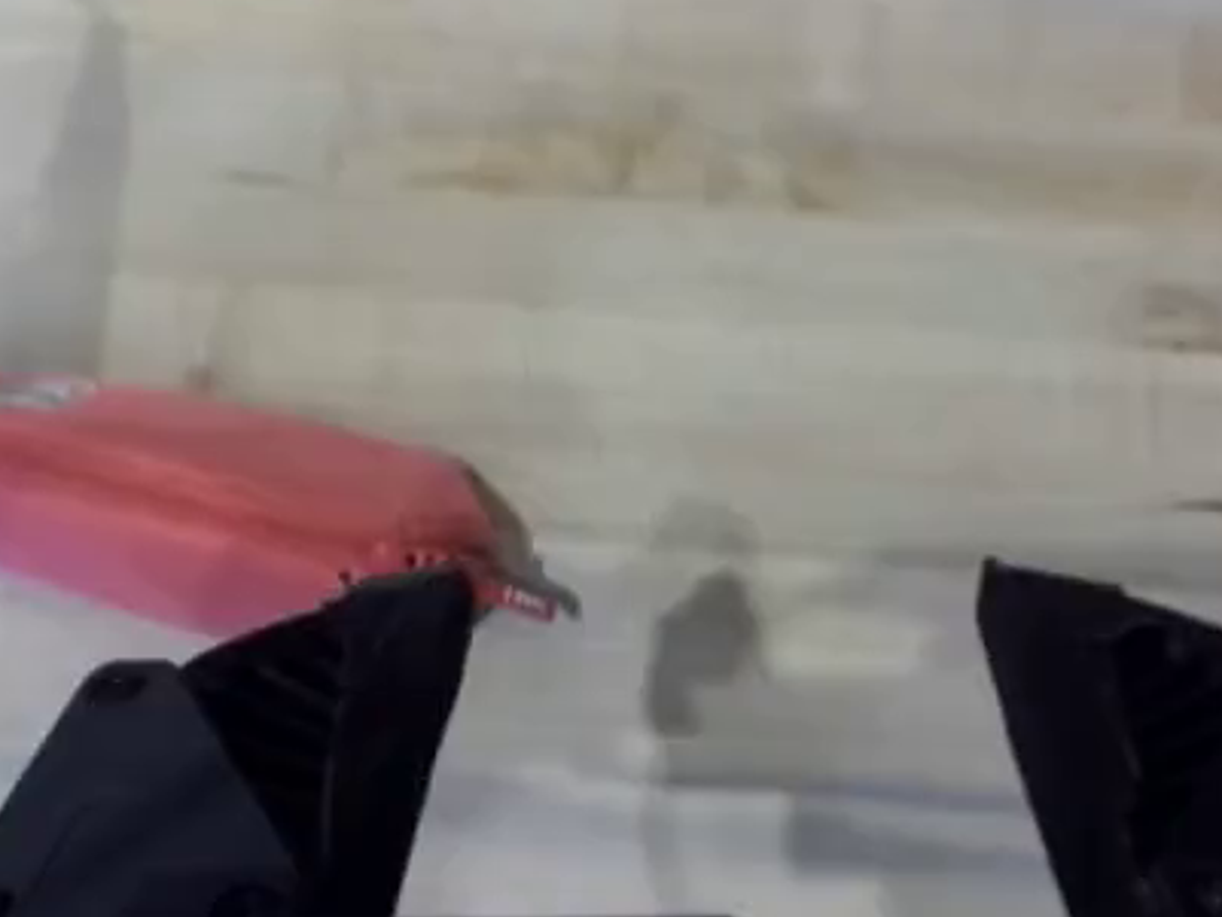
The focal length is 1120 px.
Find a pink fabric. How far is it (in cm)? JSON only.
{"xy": [199, 510], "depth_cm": 35.2}
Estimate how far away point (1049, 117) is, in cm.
43.3
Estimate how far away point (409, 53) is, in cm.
45.3
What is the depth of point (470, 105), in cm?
44.9
